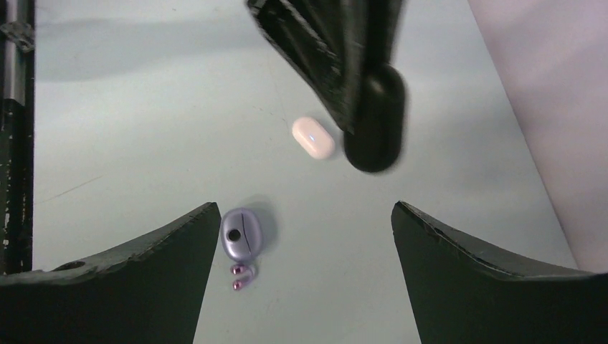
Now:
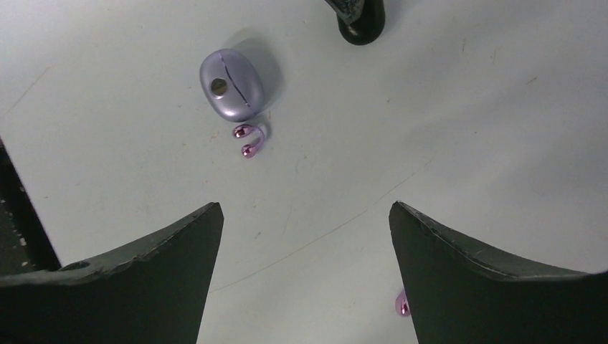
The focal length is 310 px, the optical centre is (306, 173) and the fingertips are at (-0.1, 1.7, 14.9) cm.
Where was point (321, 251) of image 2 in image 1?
out of view
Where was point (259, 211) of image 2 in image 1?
[231, 337]
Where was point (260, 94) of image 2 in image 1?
[260, 245]
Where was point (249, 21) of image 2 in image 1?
[263, 190]
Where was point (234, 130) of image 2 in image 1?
[232, 267]
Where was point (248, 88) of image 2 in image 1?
[254, 239]
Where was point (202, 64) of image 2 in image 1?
[224, 216]
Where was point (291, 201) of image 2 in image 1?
[258, 334]
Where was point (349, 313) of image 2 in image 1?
out of view
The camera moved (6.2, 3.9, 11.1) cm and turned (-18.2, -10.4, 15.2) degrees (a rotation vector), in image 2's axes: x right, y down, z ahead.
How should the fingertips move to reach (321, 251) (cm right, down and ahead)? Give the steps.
Same point in image 1: out of view, so can't triangulate
Depth by eye ≈ 28.1 cm
Right of the camera = (x - centre x) × depth / focal length = (321 - 306) × 28.1 / 310 = 1.4 cm
Down from the camera = (y - centre y) × depth / focal length = (251 - 173) × 28.1 / 310 = 7.1 cm
From the fingertips = (right, down, depth) - fingertips = (1.4, 7.1, 28.1) - (-0.1, 1.7, 14.9) = (1.5, 5.4, 13.2) cm
Between the fingers? no
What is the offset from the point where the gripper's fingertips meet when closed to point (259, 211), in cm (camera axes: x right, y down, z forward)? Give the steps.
Same point in image 1: (231, 337)
Lens distortion: small
Corrected for the turn = (231, 337) rotated by (18.2, 10.4, -15.2) degrees = (321, 230)
Disparity in x = 321 - 259 = 62 px
Pixels from centre = 321 - 306 = 15 px
Depth = (focal length × move right - pixels from centre × move ahead) / disparity = (310 × 6.2 - 15 × 11.1) / 62 = (1922 - 166.5) / 62 = 1755.5 / 62 = 28.3 cm
Right of the camera = (x - centre x) × depth / focal length = (259 - 306) × 28.3 / 310 = -4.3 cm
Down from the camera = (y - centre y) × depth / focal length = (211 - 173) × 28.3 / 310 = 3.5 cm
From the fingertips = (right, down, depth) - fingertips = (-4.3, 3.5, 28.3) - (-0.1, 1.7, 14.9) = (-4.2, 1.8, 13.4) cm
Between the fingers? no
